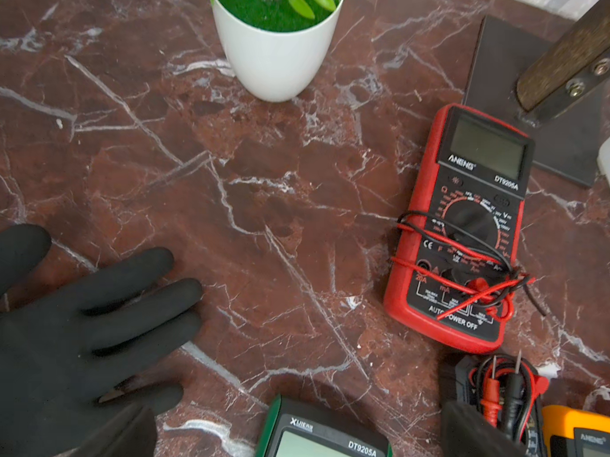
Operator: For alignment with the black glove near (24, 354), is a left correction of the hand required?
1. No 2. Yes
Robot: 2. Yes
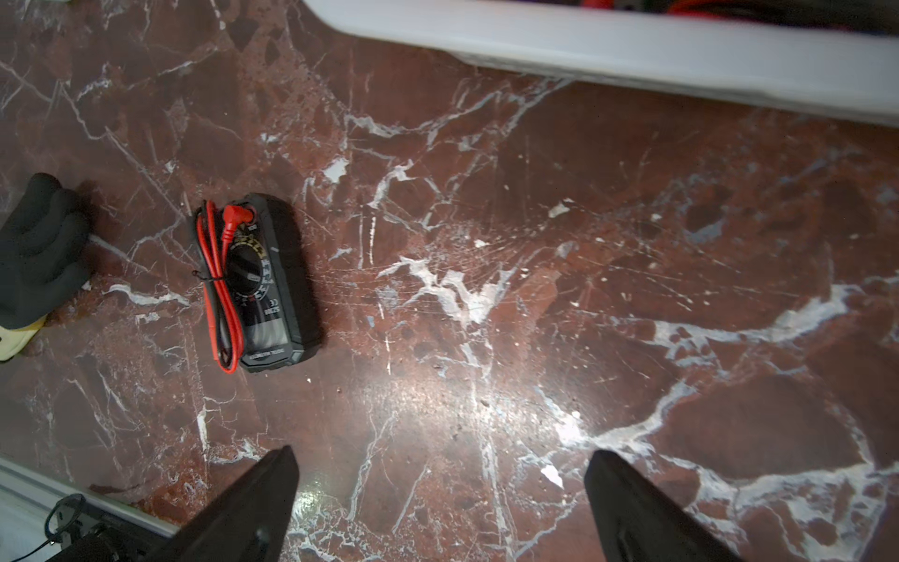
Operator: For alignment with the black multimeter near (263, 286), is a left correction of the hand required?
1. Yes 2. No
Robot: 1. Yes
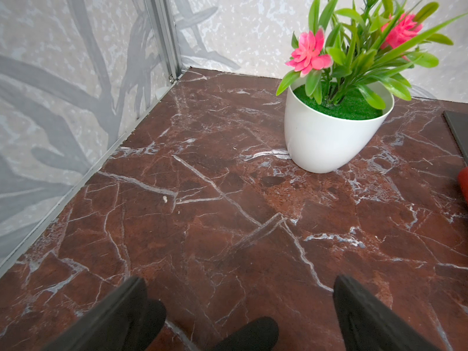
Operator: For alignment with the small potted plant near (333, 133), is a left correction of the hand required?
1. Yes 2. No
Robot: 2. No
